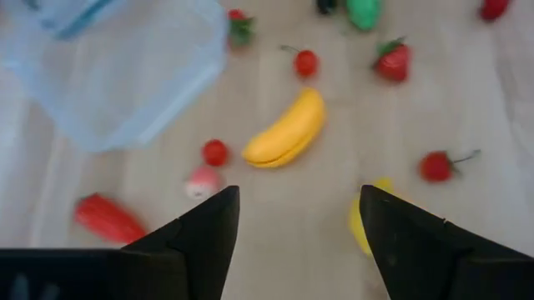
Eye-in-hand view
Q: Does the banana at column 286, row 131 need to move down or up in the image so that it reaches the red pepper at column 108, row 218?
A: down
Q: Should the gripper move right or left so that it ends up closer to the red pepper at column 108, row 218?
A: left
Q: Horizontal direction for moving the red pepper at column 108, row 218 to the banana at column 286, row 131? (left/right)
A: right
